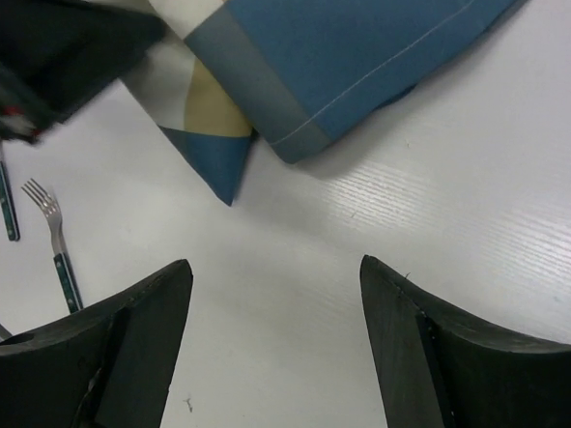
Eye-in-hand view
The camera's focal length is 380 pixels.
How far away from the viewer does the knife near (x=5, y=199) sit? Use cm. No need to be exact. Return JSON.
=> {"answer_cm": 48}
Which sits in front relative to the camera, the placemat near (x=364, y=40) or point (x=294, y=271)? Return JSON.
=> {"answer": "placemat near (x=364, y=40)"}
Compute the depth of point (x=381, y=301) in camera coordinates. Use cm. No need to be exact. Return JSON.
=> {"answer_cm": 11}
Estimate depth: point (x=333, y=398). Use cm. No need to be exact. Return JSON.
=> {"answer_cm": 28}
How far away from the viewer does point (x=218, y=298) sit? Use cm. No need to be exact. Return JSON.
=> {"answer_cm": 34}
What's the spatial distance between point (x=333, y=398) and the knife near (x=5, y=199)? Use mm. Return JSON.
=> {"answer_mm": 465}
